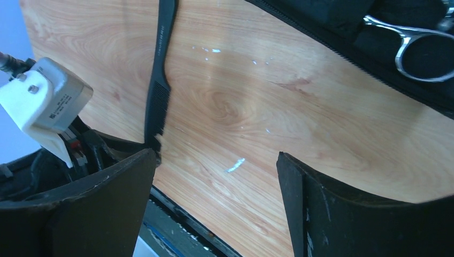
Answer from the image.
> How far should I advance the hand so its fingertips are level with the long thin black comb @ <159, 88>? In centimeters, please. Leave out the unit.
11.4
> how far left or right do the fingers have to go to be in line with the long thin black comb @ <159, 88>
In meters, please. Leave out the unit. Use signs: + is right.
-0.066
